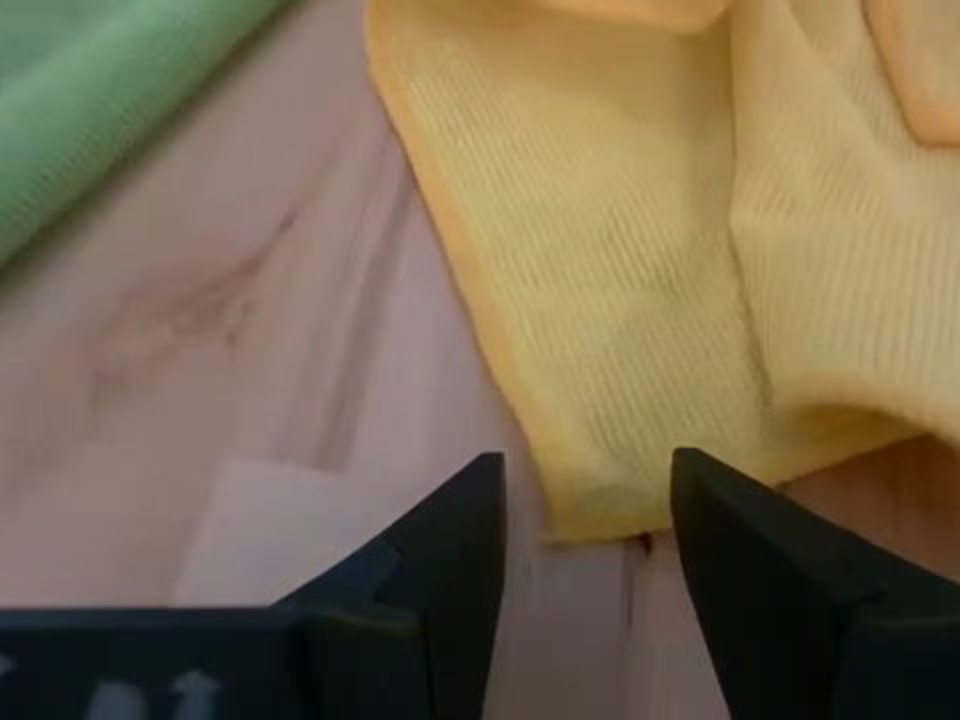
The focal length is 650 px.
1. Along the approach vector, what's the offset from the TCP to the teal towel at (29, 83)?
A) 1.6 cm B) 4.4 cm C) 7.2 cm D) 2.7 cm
B)
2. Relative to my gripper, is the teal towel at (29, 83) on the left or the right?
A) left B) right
A)
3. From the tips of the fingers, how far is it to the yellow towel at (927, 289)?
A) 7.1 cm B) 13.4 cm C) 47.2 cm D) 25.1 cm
A)
